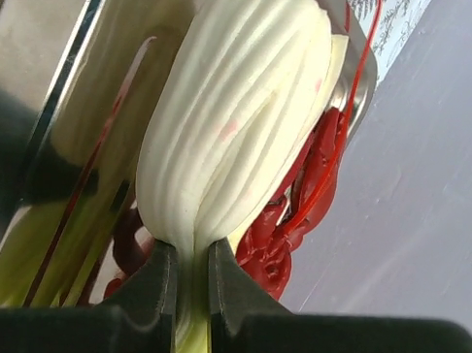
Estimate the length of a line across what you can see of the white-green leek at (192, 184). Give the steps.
Physical span: about 4.1 cm
Endpoints: (139, 160), (257, 214)
Apparent span = sqrt((257 - 139)^2 + (214 - 160)^2) = 130 px
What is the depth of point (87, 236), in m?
0.155
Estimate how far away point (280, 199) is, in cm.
19.0
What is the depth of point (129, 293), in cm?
8.6
